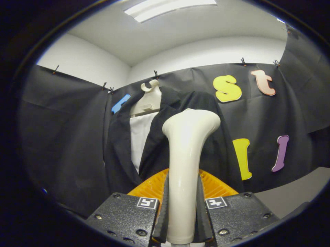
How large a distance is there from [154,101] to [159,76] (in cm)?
74.6

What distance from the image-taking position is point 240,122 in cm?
57.6

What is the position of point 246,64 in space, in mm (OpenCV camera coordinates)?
(667, -602, 626)

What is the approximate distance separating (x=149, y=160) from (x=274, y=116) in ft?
2.636

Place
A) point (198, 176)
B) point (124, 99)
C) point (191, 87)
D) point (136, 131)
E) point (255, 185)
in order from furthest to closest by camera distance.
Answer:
point (124, 99), point (191, 87), point (255, 185), point (136, 131), point (198, 176)

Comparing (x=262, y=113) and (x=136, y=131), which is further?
(x=262, y=113)

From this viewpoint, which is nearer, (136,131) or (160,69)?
(136,131)

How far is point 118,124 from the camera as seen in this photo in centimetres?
34.9

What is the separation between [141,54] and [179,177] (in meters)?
2.643

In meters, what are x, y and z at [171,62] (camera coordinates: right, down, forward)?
(0.060, -1.136, 1.544)

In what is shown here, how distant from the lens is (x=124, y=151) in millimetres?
295

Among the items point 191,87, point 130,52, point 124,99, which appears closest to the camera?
point 191,87

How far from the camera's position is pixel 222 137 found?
22.4 cm

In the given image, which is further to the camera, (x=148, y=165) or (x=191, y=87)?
(x=191, y=87)

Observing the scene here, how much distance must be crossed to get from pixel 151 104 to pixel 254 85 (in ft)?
2.492

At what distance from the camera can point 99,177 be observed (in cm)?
73.0

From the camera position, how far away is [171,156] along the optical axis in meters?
0.127

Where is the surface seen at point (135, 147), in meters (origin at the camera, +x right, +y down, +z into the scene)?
(-0.088, 0.078, 0.306)

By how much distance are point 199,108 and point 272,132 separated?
0.639m

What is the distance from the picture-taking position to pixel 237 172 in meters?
0.176

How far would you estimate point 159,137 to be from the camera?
0.835 feet

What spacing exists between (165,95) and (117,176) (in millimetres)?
321

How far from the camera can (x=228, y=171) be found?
0.189m
